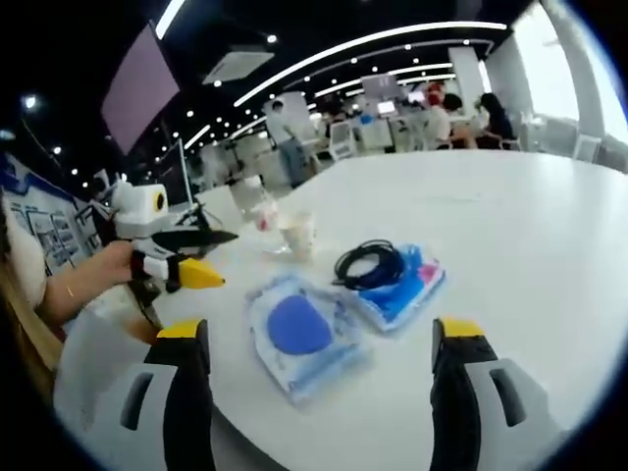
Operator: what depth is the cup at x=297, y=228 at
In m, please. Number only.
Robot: 0.373
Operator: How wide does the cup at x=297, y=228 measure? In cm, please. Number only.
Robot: 5.9
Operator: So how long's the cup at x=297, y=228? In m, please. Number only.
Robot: 0.085
